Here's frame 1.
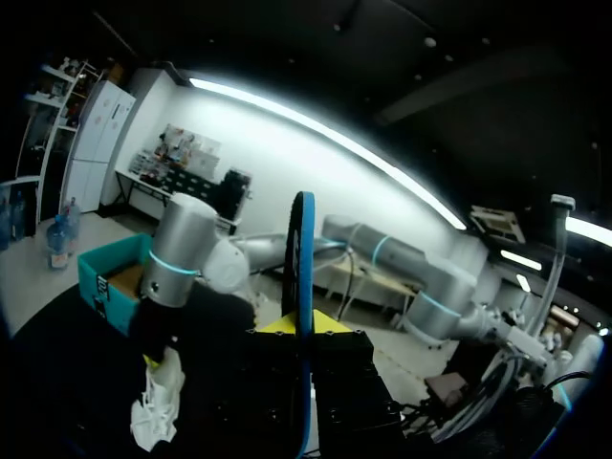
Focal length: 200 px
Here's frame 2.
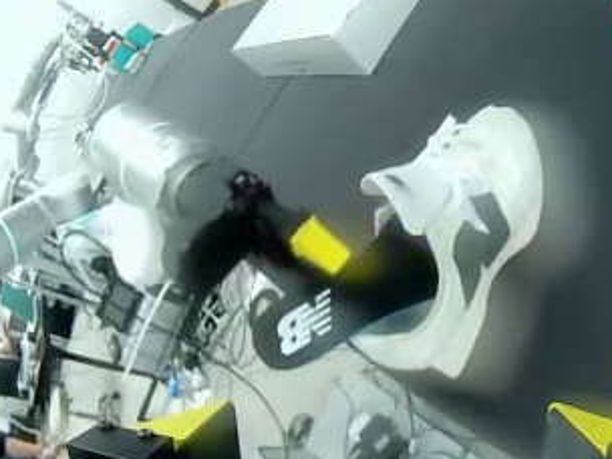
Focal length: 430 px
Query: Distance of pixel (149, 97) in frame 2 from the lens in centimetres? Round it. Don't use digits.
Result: one hundred seventy-four centimetres
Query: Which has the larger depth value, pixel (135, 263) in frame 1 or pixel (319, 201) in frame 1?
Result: pixel (319, 201) in frame 1
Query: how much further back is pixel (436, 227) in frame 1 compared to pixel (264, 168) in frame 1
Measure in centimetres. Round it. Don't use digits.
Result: eighty-five centimetres
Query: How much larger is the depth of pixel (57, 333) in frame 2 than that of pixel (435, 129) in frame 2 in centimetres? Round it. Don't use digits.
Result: three hundred sixty-seven centimetres
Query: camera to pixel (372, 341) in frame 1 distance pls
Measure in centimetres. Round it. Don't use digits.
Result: two hundred fifty-six centimetres
